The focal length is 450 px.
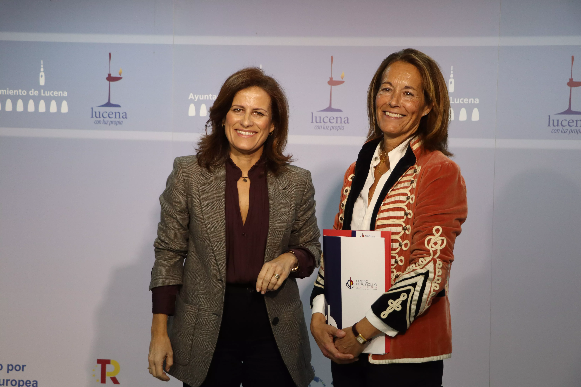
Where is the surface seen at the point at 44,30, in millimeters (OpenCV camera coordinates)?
(-1760, -1166, 3240)

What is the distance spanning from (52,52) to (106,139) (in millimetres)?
746

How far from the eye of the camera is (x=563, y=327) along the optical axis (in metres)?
3.07

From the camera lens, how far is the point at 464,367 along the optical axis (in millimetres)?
3135

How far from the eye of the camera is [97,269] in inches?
127

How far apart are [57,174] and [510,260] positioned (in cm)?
322

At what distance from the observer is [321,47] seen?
3.14 metres

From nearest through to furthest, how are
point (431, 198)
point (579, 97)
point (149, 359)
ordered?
point (431, 198)
point (149, 359)
point (579, 97)

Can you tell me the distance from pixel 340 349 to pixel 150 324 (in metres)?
2.13

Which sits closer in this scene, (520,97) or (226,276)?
(226,276)

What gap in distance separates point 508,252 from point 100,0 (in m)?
3.35

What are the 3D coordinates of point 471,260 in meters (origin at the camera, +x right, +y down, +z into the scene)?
(1.24, 0.46, 3.10)

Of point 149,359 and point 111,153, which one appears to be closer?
point 149,359

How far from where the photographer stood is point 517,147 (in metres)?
3.08

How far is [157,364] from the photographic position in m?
1.61

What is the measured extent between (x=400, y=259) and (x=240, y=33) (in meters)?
2.30

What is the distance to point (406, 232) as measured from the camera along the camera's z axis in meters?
1.41

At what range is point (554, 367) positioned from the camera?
309 cm

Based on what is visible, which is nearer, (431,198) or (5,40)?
(431,198)

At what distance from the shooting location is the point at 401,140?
5.19 feet

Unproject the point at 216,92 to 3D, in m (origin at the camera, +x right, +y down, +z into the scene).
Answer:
(-0.52, -0.71, 3.19)

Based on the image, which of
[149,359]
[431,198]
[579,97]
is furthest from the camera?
[579,97]

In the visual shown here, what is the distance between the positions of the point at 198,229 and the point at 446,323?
897mm
